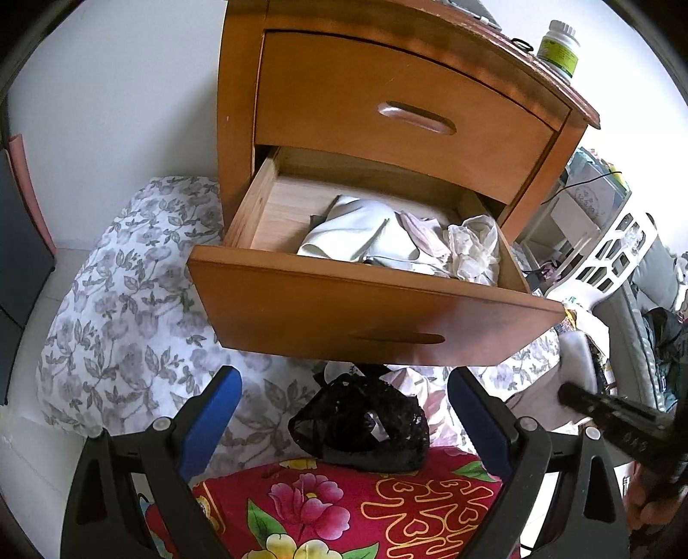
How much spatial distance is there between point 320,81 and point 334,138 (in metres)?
0.074

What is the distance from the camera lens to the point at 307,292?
0.190 metres

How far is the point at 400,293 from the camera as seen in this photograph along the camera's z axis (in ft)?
0.630

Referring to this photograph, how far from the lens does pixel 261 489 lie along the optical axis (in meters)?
0.180

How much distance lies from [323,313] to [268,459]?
9.91 inches

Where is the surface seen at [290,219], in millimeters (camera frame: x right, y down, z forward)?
(-73, -104, 342)

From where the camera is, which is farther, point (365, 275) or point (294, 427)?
point (294, 427)

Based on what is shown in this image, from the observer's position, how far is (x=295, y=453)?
1.058 feet

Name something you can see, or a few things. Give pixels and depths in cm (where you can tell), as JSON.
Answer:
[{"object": "black lace garment", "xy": [366, 422]}, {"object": "white bottle", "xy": [559, 47]}, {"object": "grey floral quilt", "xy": [125, 301], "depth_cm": 38.1}, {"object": "red flowered blanket", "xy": [344, 511], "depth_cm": 15.8}]

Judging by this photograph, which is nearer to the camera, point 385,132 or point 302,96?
point 302,96

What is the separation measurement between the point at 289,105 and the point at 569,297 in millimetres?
944

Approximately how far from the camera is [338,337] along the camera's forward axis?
0.810ft

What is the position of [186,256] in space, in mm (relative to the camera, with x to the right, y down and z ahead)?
(-324, -81, 471)

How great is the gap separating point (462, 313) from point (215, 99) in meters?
0.715

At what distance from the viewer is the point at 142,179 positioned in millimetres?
612

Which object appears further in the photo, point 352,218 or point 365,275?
point 352,218

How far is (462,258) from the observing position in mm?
317

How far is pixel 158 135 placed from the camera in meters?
0.513
